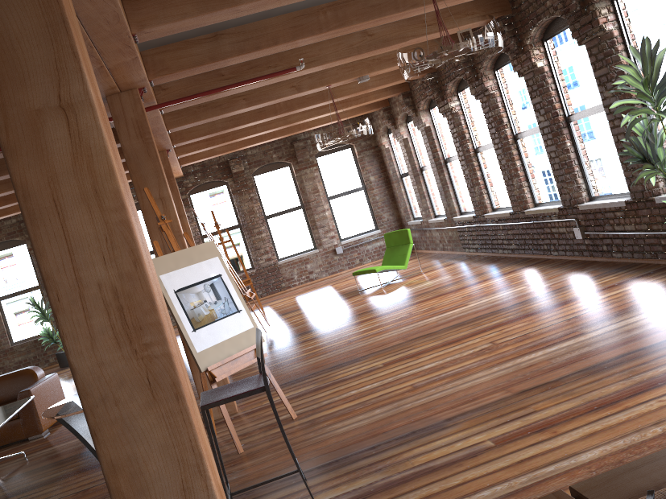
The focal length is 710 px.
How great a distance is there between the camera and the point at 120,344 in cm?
209

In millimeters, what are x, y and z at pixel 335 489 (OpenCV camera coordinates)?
(13, 1367, 4127)

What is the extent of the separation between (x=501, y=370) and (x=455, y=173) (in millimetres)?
7568

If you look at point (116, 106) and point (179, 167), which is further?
point (179, 167)

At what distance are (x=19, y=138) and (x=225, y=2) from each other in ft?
10.9

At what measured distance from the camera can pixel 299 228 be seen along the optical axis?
52.7ft

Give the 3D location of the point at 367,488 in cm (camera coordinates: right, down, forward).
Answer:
(19, 132, 400)

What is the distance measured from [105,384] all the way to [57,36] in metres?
1.03

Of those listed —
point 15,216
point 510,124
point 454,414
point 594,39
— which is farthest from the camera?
point 15,216

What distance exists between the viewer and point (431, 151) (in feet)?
42.4

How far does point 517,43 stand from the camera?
853 centimetres

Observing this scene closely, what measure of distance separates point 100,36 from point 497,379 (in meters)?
3.65

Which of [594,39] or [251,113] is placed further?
[251,113]

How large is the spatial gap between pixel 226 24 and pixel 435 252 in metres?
8.95

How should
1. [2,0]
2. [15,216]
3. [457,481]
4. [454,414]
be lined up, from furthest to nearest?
[15,216], [454,414], [457,481], [2,0]

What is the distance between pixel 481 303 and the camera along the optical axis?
8112 mm

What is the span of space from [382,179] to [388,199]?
18.1 inches

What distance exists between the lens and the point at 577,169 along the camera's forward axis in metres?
8.53

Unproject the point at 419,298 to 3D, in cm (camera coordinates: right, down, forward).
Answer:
(117, 65, 969)

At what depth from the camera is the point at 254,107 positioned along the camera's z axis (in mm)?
9562

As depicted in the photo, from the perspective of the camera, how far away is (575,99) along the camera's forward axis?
8.25 m

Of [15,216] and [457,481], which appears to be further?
[15,216]

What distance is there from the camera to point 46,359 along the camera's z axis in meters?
15.0
